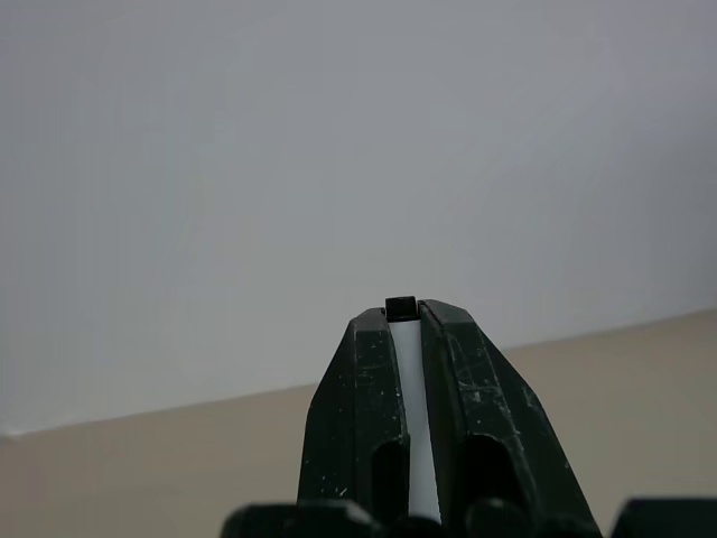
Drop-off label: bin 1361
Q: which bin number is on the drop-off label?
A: The drop-off label says bin 1361.
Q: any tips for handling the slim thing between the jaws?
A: Grip it gently along its sides.
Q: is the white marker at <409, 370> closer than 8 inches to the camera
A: yes
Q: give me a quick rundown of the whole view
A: Two dark, scuffed gripper jaws are closed around a slim white item with a black end. Behind them is a plain beige surface meeting a plain pale grey area above. Nothing else stands out in view.
